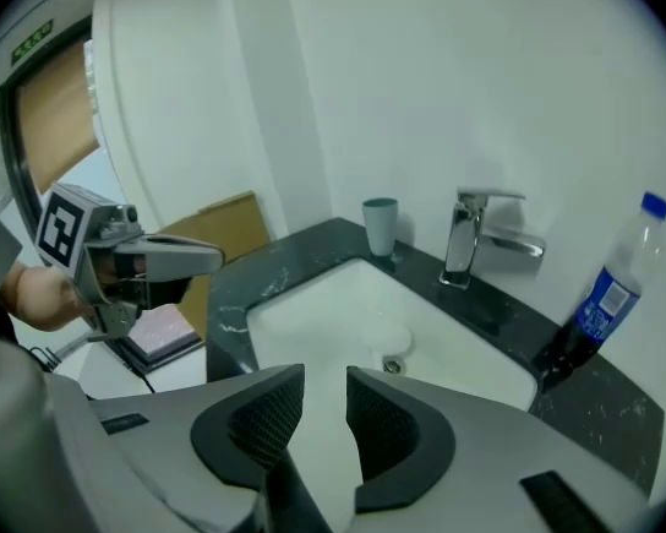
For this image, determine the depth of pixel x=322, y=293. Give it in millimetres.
~426 mm

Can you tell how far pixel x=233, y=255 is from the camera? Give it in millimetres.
~963 mm

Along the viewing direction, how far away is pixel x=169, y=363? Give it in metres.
~1.260 m

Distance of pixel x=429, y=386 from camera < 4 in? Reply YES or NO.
YES

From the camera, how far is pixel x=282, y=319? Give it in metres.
~0.375 m

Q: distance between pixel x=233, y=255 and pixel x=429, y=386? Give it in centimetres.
~108.7 cm

